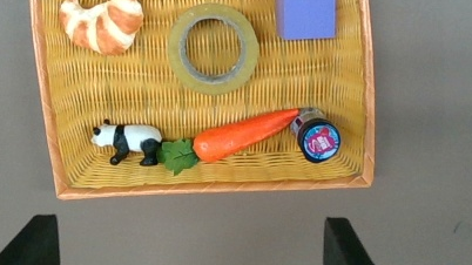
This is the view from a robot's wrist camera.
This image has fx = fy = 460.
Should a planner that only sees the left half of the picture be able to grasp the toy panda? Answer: yes
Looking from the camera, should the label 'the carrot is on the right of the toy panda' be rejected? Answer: no
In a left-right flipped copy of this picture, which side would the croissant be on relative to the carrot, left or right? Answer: right
